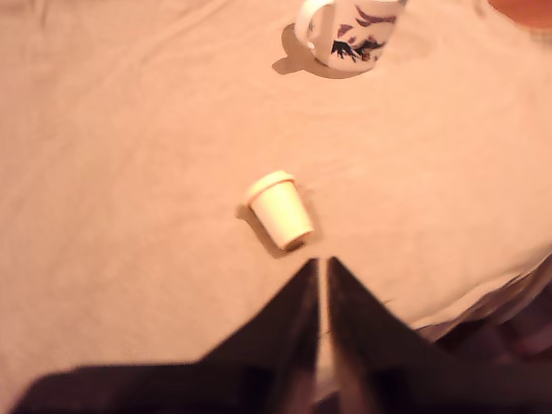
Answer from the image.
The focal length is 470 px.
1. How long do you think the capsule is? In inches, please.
1.8 in.
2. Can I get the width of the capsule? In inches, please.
1.2 in.
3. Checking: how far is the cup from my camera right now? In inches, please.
14.5 in.
